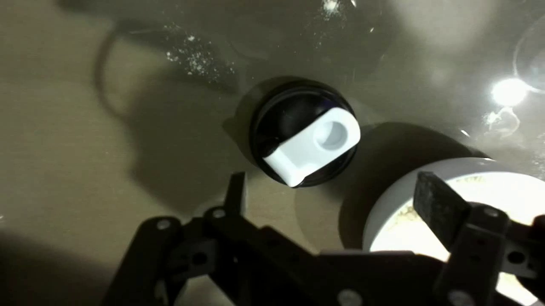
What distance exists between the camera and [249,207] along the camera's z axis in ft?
1.038

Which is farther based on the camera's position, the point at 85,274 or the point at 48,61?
the point at 85,274

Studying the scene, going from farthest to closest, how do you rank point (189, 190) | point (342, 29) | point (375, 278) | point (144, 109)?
point (189, 190), point (144, 109), point (342, 29), point (375, 278)

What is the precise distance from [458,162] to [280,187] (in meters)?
0.154

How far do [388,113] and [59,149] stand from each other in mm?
302

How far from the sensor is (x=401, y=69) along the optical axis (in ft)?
0.847

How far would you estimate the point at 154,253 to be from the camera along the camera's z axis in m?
0.094

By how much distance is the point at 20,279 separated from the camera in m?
0.359

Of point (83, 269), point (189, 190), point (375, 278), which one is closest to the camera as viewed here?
point (375, 278)

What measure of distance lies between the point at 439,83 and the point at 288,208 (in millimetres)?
177

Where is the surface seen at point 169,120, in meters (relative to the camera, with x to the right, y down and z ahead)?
(-0.094, -0.030, 0.279)

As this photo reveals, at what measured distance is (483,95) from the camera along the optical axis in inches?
10.49

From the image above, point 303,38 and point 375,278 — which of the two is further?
point 303,38

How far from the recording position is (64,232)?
0.331 meters

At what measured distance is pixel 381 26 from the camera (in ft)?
0.804

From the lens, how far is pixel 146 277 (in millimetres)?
84

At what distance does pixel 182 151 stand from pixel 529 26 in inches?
11.98

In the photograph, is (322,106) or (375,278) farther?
(322,106)

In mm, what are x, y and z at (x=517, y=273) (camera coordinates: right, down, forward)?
(90, 44, 115)

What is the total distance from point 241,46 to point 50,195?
0.797 feet

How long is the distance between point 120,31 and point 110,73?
0.036 meters

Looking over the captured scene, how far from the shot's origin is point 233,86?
0.872ft

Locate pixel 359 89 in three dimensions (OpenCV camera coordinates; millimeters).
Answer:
(72, -55, 266)
